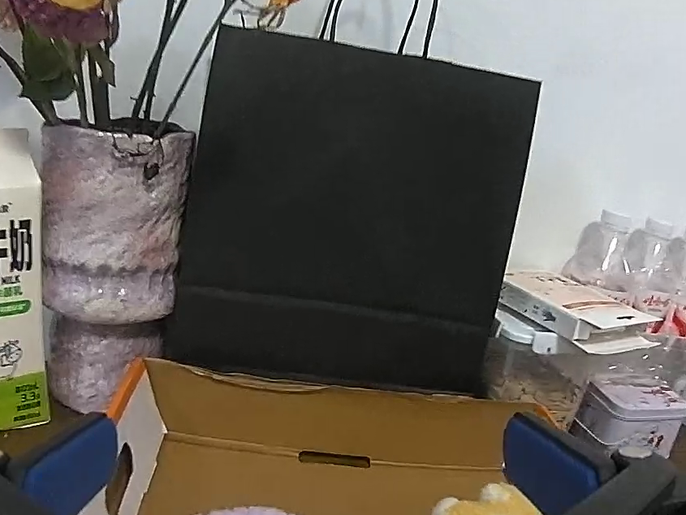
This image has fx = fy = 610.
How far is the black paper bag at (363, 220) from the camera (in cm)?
46.4
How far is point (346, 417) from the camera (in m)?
0.463
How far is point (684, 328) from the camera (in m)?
0.574
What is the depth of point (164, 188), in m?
0.438
